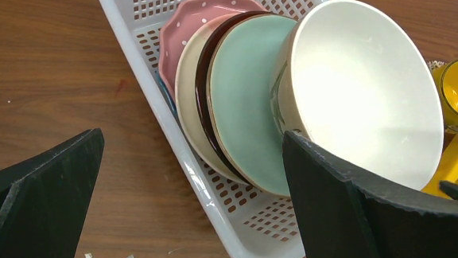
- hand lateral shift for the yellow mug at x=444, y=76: Right 32.4 centimeters.
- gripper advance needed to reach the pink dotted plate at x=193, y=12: 25.5 centimeters.
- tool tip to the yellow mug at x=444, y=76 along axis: 20.0 centimeters.
